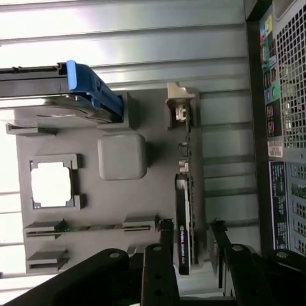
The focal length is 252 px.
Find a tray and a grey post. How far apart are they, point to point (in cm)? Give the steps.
Tray: pixel (102, 207), depth ~ 29.8 cm
Grey post: pixel (121, 157), depth ~ 15.6 cm
Difference across the image ~ 8.1 cm
Depth difference = 29.8 - 15.6 = 14.2 cm
Distance = sqrt(difference across the image**2 + depth difference**2) = sqrt(8.1**2 + 14.2**2) = 16.3 cm
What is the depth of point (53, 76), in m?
0.14
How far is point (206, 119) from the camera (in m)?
0.30
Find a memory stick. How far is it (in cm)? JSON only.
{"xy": [89, 226], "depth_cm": 29.4}
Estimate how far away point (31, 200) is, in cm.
28.5
